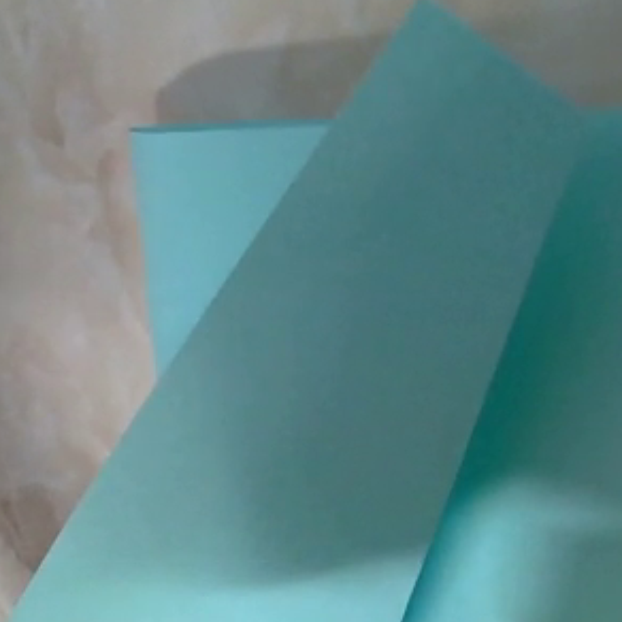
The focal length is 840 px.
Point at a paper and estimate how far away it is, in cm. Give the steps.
Position in the image: (252, 529)
Edges: (169, 369), (439, 514)
Size in the image = √((439 - 169)² + (514 - 369)²) = 306 px
Actual size ≈ 3.5 cm
Depth = focal length · actual size / size in the image = 840 · 3.5 / 306 = 9.6 cm
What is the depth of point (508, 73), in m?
0.08
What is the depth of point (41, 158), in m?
0.17
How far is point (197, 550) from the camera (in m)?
0.10
